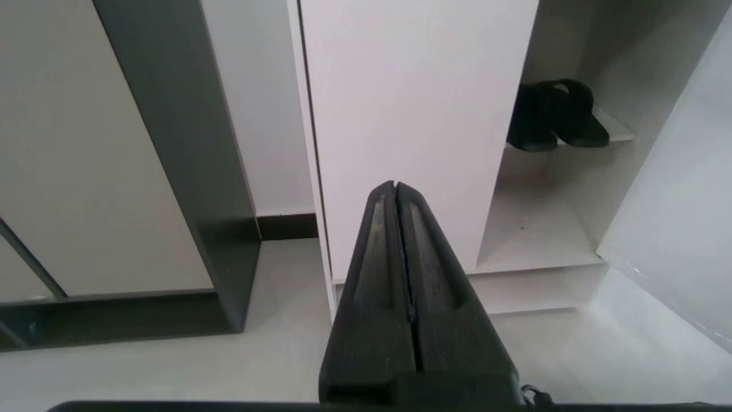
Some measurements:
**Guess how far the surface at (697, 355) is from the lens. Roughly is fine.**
65 centimetres.

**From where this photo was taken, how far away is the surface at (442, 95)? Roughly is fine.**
42 centimetres.

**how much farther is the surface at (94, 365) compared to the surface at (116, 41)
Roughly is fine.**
28 centimetres.

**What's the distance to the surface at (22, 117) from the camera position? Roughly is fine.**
40 centimetres.

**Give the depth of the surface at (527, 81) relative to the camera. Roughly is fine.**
68 centimetres.

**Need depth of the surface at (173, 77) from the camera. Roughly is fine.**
48 centimetres.

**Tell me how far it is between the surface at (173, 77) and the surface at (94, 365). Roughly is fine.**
53 centimetres.

